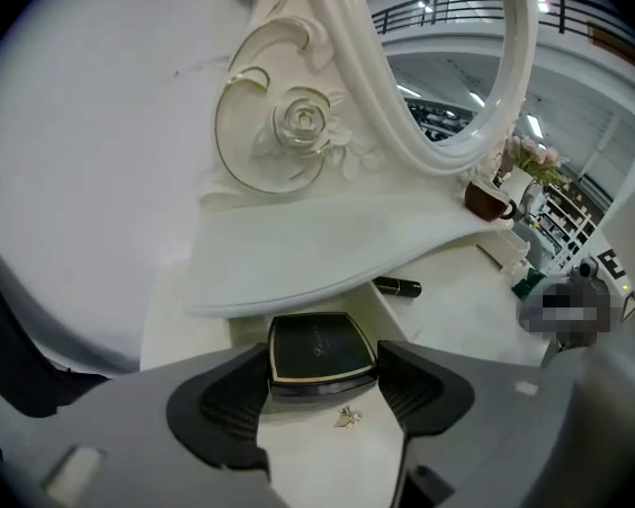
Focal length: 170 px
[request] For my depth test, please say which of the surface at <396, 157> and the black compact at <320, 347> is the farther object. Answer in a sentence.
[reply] It's the surface at <396, 157>.
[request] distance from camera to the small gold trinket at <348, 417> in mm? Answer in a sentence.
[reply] It's about 125 millimetres away.
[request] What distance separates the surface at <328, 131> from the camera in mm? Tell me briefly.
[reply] 163 millimetres.
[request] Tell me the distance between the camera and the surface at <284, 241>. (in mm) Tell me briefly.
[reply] Roughly 166 millimetres from the viewpoint.
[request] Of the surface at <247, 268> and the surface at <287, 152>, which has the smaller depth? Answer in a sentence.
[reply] The surface at <247, 268> is the nearer one.
